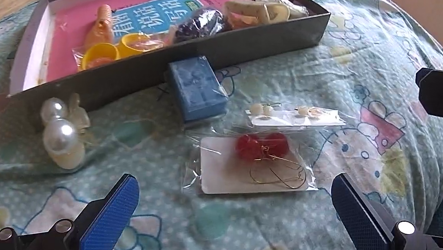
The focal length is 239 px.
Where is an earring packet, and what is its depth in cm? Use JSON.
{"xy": [257, 165], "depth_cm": 14.7}
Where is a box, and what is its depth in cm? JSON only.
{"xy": [272, 35], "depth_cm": 20.0}
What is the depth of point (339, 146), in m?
0.17
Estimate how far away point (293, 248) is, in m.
0.12
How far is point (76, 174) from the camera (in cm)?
12.5
